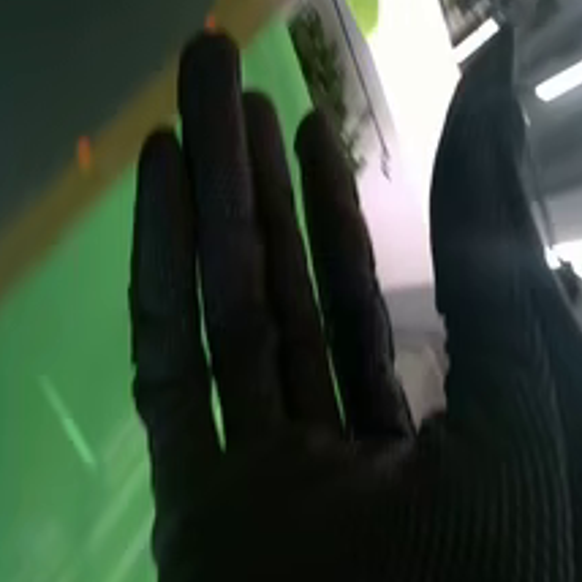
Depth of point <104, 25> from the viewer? The camera is 22.8 cm from point <104, 25>.
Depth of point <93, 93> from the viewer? The camera is 24.9 cm from point <93, 93>.
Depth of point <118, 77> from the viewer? The camera is 25.9 cm from point <118, 77>.
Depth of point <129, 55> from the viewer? The camera is 25.6 cm from point <129, 55>.
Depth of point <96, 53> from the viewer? The camera is 23.3 cm from point <96, 53>.
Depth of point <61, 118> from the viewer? The camera is 23.8 cm from point <61, 118>.
